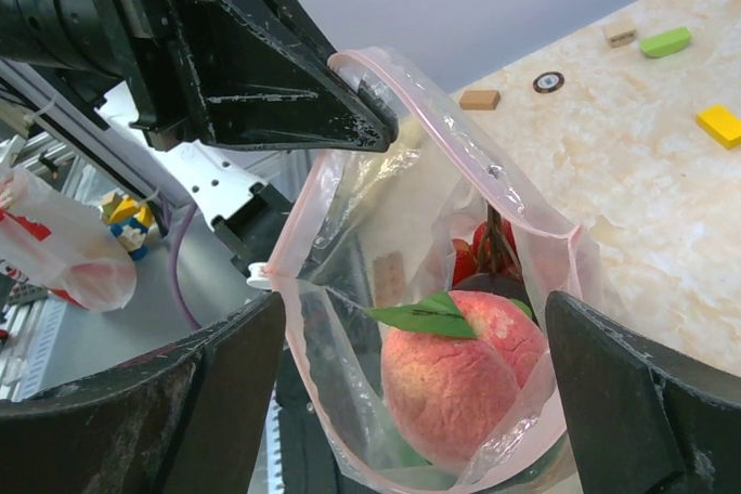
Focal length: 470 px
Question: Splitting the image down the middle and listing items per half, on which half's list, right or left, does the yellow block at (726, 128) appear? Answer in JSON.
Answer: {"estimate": "right"}

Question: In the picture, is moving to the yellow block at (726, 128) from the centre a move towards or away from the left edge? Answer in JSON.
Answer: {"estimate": "away from"}

